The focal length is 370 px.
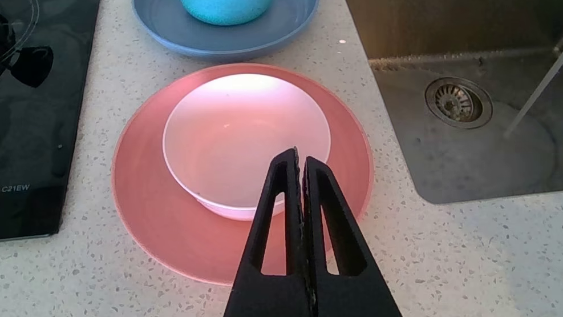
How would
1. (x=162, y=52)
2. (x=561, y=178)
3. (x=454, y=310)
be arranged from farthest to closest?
(x=561, y=178)
(x=162, y=52)
(x=454, y=310)

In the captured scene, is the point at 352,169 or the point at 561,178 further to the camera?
the point at 561,178

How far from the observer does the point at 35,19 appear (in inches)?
13.97

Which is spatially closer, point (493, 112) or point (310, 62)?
point (310, 62)

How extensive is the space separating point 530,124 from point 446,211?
1.379 feet

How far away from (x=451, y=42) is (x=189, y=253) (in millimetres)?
583

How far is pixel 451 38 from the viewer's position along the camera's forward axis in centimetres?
63.0

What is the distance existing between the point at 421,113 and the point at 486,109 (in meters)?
0.11

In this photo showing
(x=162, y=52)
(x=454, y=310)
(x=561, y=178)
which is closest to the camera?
(x=454, y=310)

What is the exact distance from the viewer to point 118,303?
229 mm

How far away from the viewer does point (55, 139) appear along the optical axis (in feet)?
0.93

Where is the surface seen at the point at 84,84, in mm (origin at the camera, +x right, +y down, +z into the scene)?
(-173, -65, 320)

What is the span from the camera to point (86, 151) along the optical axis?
0.28 metres

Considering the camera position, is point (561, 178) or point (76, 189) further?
point (561, 178)

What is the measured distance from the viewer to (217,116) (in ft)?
0.92

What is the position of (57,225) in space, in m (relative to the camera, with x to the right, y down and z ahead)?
(-0.157, 0.047, 0.247)

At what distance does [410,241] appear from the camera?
0.28 metres

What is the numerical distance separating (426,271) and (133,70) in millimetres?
294

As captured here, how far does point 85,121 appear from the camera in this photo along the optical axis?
29.9cm

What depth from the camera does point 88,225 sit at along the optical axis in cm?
25.4

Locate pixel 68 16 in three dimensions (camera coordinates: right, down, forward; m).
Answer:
(-0.210, -0.140, 0.361)

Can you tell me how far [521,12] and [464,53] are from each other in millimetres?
95

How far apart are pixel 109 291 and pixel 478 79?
2.151 feet
